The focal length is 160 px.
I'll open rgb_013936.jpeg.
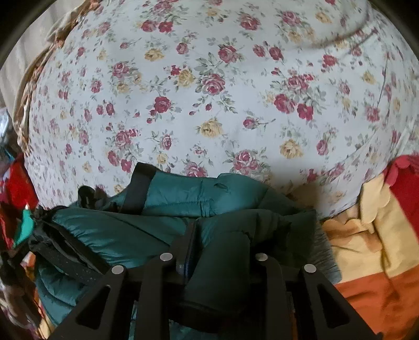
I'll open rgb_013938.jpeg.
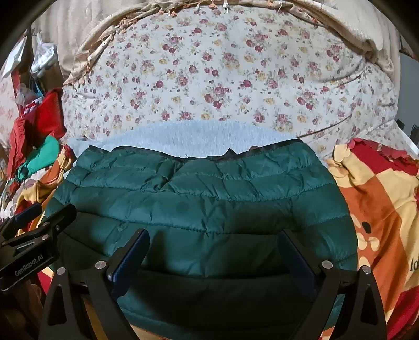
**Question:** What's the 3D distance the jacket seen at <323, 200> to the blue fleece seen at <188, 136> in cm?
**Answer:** I'd say 33.0 centimetres.

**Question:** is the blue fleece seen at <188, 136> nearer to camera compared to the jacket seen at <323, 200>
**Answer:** Nope.

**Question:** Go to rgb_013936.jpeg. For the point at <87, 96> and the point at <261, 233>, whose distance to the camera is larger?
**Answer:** The point at <87, 96> is more distant.

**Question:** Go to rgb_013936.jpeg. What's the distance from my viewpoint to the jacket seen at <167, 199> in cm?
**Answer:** Estimated at 17.4 centimetres.

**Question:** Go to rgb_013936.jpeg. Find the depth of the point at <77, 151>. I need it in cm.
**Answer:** 24.7 centimetres.

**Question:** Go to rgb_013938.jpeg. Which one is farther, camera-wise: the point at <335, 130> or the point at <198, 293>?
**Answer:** The point at <335, 130> is the farther one.

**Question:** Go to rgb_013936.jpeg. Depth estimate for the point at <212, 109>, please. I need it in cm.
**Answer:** Its depth is about 18.5 centimetres.

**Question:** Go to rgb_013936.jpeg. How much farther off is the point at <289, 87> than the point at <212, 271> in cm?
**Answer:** It's 9.0 centimetres deeper.

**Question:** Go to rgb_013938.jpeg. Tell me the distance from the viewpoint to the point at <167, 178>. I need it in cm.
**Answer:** Looks like 20.2 centimetres.

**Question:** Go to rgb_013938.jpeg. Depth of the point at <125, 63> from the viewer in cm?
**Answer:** I'd say 39.3 centimetres.

